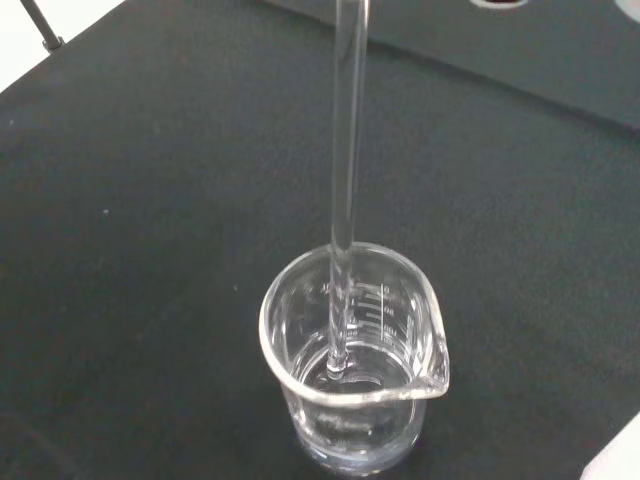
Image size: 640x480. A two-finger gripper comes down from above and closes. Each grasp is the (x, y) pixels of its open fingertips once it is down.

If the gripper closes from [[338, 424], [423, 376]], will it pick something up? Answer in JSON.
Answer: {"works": false, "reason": "too_narrow"}

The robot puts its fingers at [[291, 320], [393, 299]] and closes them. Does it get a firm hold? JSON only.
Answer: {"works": false, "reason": "too_narrow"}

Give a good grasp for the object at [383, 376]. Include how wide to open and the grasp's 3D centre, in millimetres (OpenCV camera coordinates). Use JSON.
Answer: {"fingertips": [[244, 350], [461, 340]], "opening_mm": 89, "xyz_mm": [12, 43, 250]}

